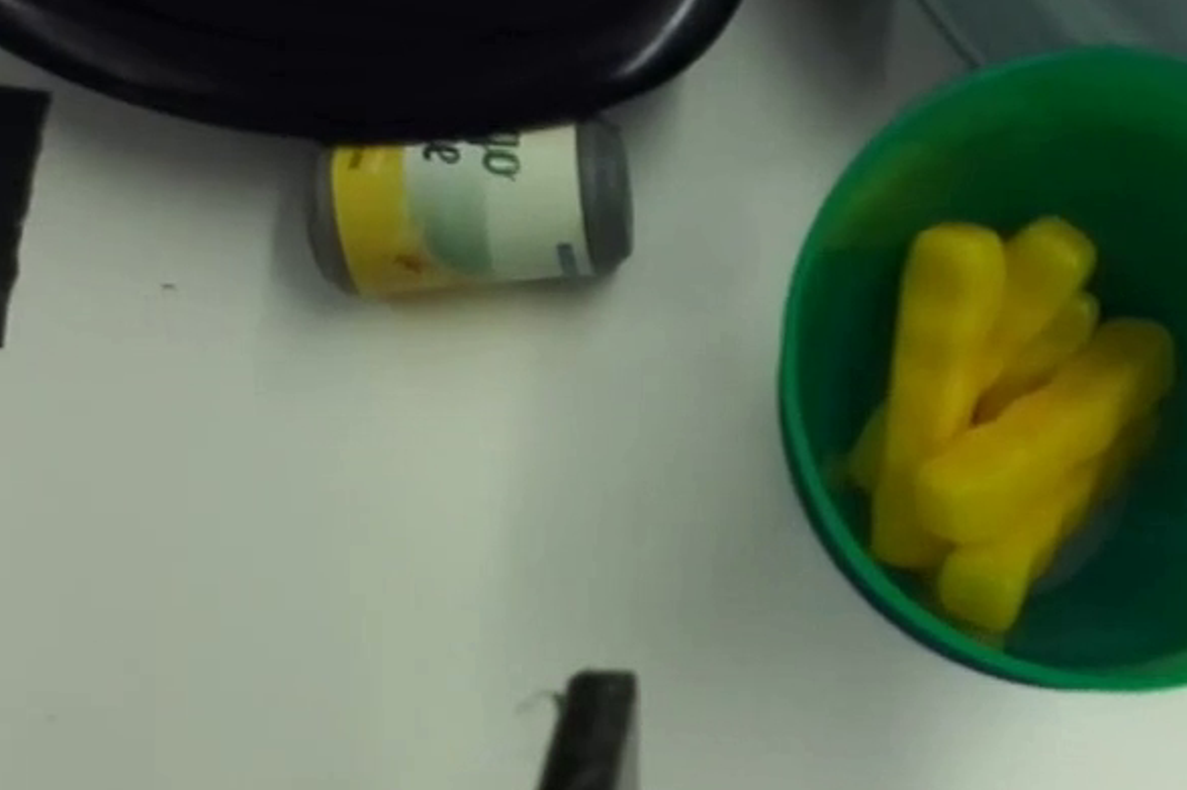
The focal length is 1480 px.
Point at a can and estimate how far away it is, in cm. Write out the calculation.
Pixel: (474, 215)
Edge pixels: (313, 230), (631, 197)
Size in the image = √((631 − 313)² + (230 − 197)²) = 320 px
Actual size ≈ 5.4 cm
Depth = focal length × actual size / size in the image = 1480 × 5.4 / 320 = 25.0 cm
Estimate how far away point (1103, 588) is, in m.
0.221
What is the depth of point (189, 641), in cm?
26.8
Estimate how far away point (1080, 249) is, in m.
0.207
